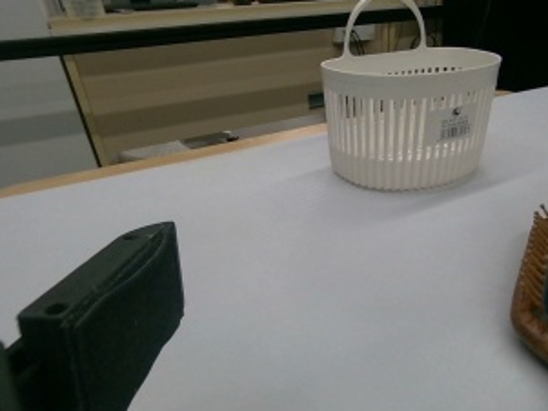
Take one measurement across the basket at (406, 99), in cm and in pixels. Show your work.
Actual span: about 14.3 cm
Edge pixels: (323, 78), (488, 112)
Span in pixels = sqrt((488 - 323)^2 + (112 - 78)^2) = 168 px
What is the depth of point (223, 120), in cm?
148.8
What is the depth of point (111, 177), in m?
0.409
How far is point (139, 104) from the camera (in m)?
1.320
